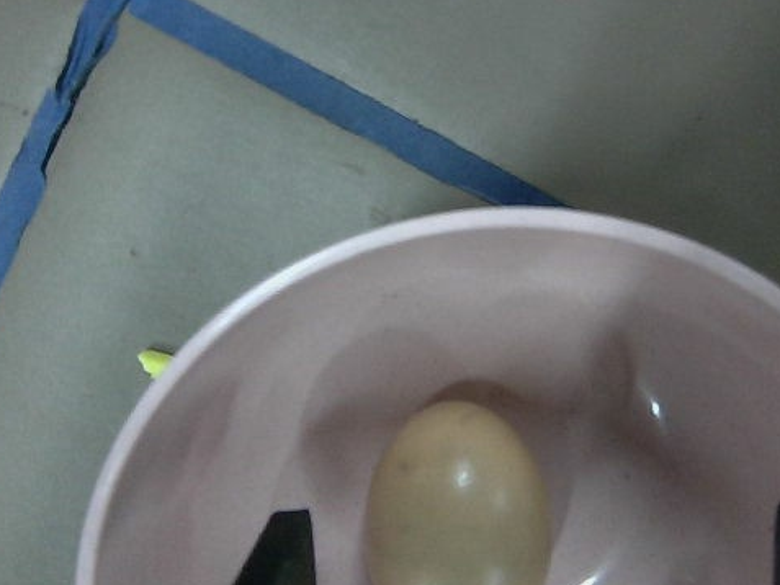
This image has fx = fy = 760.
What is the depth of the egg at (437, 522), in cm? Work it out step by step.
Actual span ≈ 4.2 cm
Endpoints: (365, 522), (550, 522)
Span in pixels = 550 - 365 = 185 px
Depth = focal length · actual span / span in pixels = 760 · 4.2 / 185 = 17.3 cm
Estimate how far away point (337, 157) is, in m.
0.188
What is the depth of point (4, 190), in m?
0.189
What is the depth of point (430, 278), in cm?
16.5
